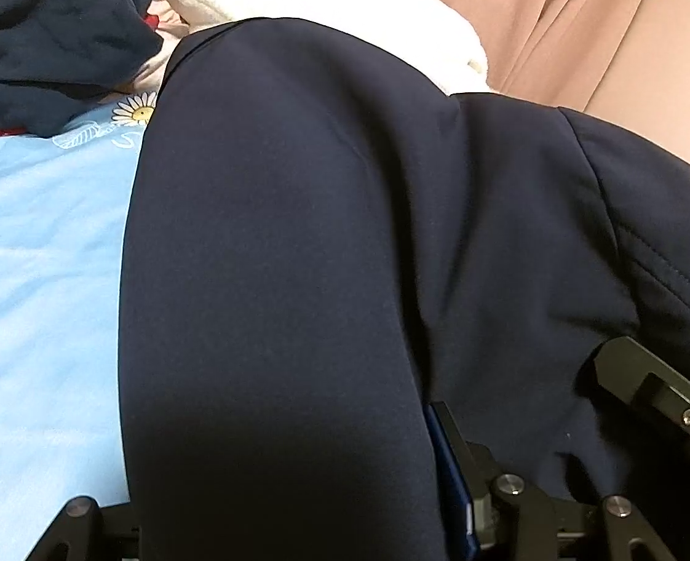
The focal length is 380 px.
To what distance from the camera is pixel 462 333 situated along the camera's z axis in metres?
0.117

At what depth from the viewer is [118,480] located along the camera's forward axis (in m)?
0.115

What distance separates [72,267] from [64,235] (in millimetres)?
37

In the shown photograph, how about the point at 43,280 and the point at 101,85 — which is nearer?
the point at 43,280

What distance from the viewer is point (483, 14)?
0.943m

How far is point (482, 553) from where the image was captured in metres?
0.055

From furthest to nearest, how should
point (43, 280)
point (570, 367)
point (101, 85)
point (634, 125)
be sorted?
point (634, 125), point (101, 85), point (43, 280), point (570, 367)

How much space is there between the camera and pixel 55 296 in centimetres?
16.6

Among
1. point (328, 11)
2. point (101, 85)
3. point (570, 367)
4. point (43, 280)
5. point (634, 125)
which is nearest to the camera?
point (570, 367)

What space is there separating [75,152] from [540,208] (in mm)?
369

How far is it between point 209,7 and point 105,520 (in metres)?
0.565

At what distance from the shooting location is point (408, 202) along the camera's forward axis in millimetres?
126

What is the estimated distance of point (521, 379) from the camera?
0.113 metres

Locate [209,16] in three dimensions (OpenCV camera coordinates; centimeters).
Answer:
(-18.7, -37.3, 40.8)

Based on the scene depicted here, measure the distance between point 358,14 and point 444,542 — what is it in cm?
54.3

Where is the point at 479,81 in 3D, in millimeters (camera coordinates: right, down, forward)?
(196, -302, 485)

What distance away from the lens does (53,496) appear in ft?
0.320

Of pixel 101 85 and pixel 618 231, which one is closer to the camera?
pixel 618 231

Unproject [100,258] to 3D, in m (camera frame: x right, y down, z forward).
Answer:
(-0.150, -0.017, 0.199)

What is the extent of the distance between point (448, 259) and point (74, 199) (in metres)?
0.268

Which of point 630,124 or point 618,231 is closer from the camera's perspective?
point 618,231

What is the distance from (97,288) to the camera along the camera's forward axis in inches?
7.14
